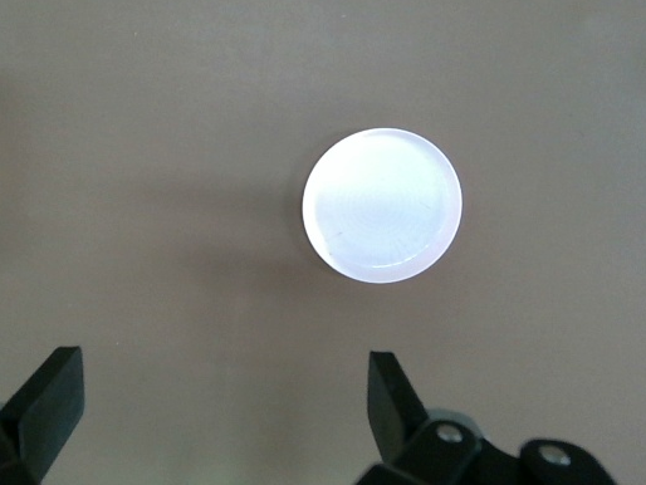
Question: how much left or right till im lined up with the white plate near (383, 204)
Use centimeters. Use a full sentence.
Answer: The lateral offset of the white plate near (383, 204) from the gripper fingertips is 15.9 cm to the right.

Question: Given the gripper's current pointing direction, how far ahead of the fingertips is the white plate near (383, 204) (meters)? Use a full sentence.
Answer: The fingertips would draw even with the white plate near (383, 204) after a forward move of 0.413 m.

